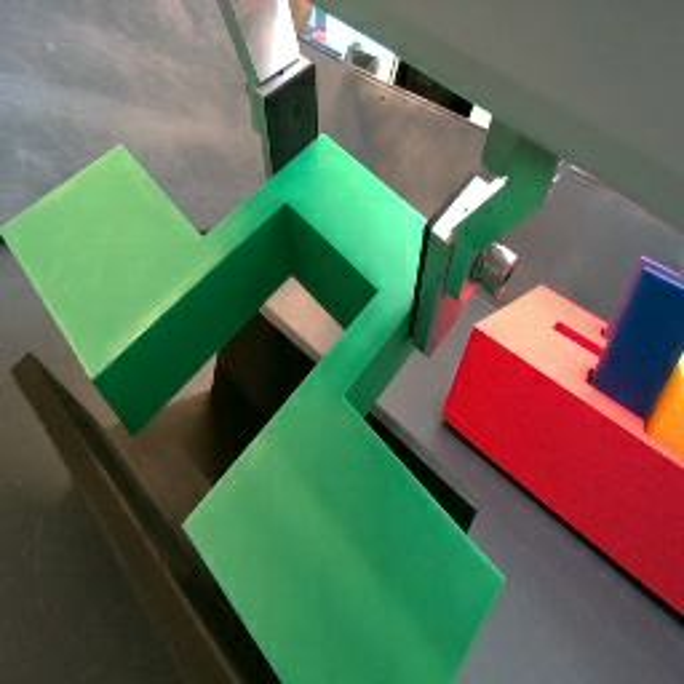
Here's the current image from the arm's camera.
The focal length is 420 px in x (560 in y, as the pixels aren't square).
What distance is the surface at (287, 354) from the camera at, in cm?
The camera is 16.6 centimetres from the surface at (287, 354).
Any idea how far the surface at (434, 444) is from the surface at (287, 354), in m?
Roughly 0.120 metres in a straight line.
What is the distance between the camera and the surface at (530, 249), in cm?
Close to 50.7 centimetres.
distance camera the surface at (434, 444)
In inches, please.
That's 9.7 inches.
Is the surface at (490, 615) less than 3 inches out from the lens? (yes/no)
no
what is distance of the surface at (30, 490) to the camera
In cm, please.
The surface at (30, 490) sits about 13.8 centimetres away.
